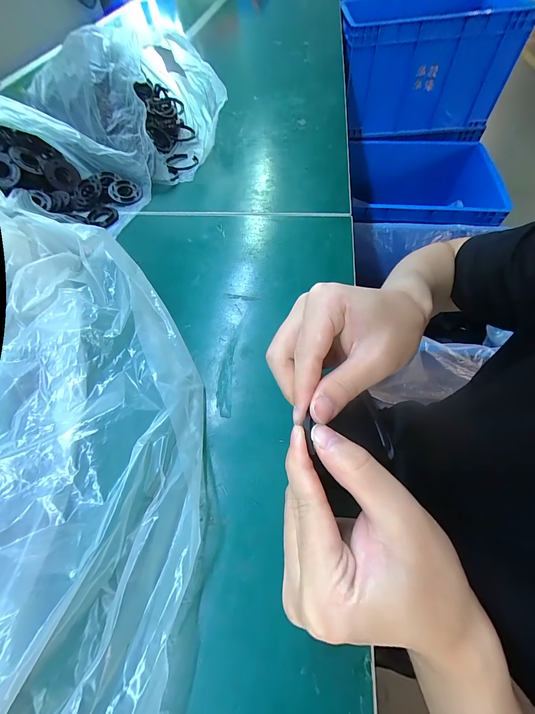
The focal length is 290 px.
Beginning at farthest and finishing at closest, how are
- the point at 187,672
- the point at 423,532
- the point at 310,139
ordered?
the point at 310,139, the point at 187,672, the point at 423,532

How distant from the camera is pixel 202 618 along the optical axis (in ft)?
0.57

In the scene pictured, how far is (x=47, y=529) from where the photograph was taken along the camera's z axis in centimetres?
17.5

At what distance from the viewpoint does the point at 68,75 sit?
0.39 meters

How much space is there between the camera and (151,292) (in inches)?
10.83

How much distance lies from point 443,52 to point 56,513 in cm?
137.1

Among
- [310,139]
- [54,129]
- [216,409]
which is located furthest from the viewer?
[310,139]

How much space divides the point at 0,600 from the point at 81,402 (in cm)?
12.7

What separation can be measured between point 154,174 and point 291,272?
25.5cm

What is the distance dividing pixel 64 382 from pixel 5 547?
0.12 m

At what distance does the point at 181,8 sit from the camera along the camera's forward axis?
1.23 meters

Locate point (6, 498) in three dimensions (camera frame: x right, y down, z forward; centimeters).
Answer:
(-16.7, 9.1, 18.3)

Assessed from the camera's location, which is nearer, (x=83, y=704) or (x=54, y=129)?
(x=83, y=704)

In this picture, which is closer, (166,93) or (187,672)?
(187,672)

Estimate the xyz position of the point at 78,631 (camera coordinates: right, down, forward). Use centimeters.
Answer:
(-11.3, 16.3, 17.0)

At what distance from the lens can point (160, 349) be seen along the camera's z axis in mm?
256

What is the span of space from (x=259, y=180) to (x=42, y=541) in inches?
18.22

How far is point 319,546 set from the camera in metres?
0.12

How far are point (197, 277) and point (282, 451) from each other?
0.703 feet

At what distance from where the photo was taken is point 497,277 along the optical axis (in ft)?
0.91

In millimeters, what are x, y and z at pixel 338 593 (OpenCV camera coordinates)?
(29, 95, 115)

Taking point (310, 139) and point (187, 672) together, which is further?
point (310, 139)

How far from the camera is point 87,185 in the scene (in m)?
0.41
